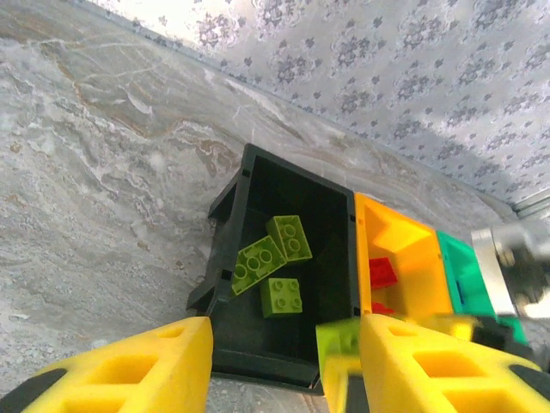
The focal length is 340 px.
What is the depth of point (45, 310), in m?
0.230
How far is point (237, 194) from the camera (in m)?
0.263
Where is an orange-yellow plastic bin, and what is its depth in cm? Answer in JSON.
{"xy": [388, 234], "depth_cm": 38.0}
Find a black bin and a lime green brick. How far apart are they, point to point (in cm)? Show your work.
Black bin: at (268, 176), depth: about 31.5 cm
Lime green brick: at (281, 300), depth: about 30.5 cm
Offset across the image: about 11.3 cm
Depth offset = 31.5 - 30.5 = 1.0 cm
Distance = sqrt(offset across the image^2 + depth offset^2) = sqrt(11.3^2 + 1.0^2) = 11.3 cm
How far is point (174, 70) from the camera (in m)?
0.403
